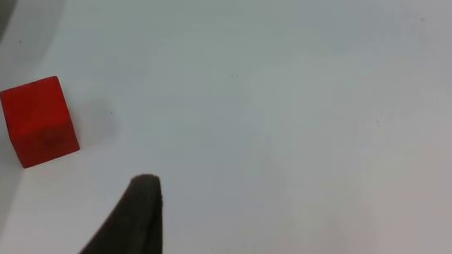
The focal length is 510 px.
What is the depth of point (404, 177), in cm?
41.9
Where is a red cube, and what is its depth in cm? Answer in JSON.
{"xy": [39, 119], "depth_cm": 39.8}
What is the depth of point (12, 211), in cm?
40.1
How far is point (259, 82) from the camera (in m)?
0.484
